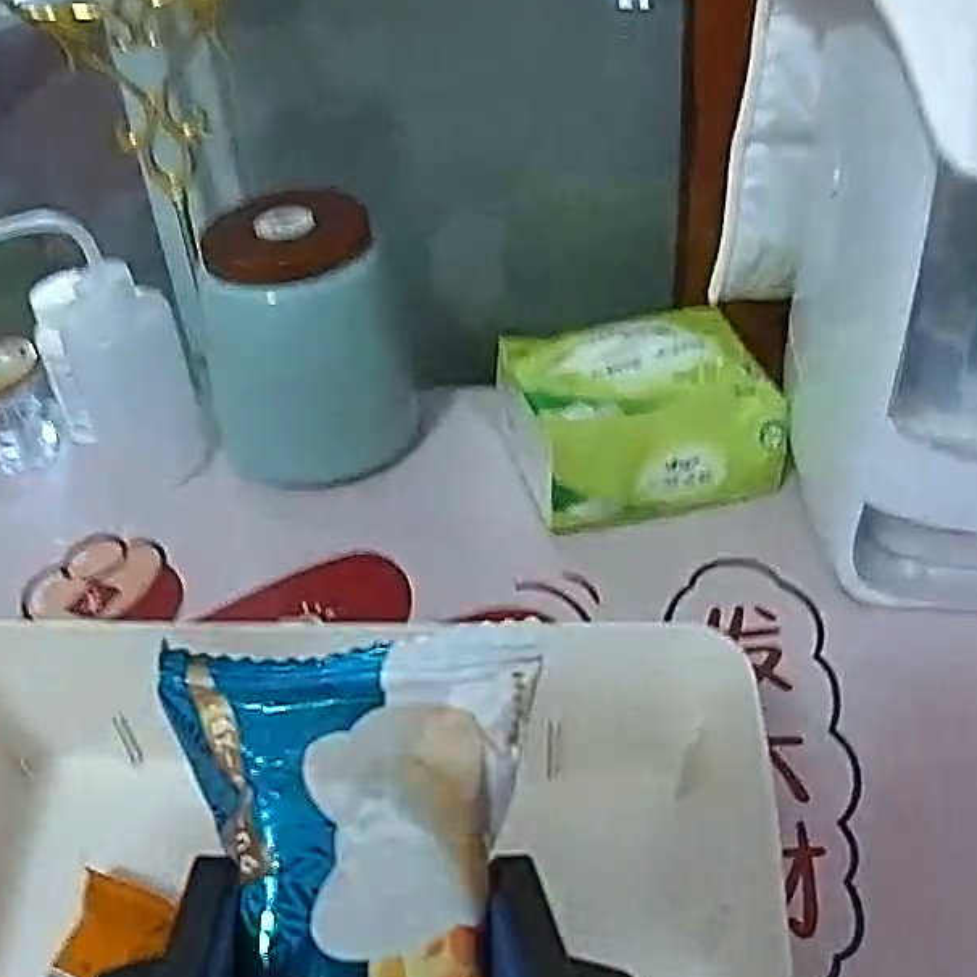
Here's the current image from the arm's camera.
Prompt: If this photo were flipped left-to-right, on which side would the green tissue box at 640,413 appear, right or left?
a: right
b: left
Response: b

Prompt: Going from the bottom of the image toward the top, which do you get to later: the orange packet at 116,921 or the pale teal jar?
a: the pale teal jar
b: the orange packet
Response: a

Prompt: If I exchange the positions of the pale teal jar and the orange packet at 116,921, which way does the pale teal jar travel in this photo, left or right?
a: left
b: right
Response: a

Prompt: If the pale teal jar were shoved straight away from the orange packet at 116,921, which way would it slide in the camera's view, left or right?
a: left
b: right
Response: b

